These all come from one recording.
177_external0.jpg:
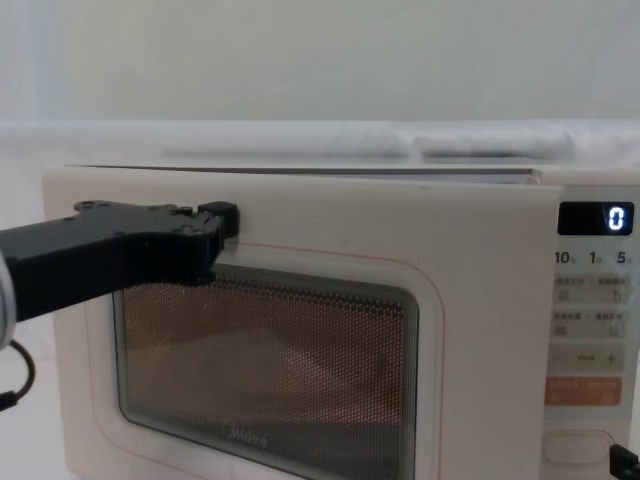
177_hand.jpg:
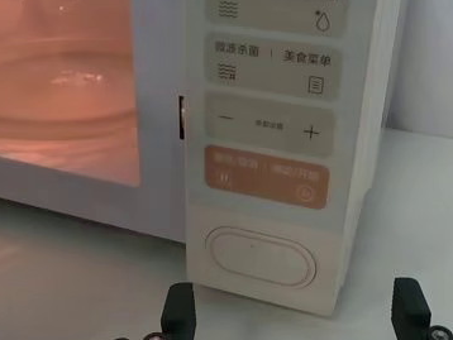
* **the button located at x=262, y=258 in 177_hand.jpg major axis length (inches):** 2.2
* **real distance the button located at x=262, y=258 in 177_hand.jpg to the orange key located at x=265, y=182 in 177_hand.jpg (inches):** 1.7
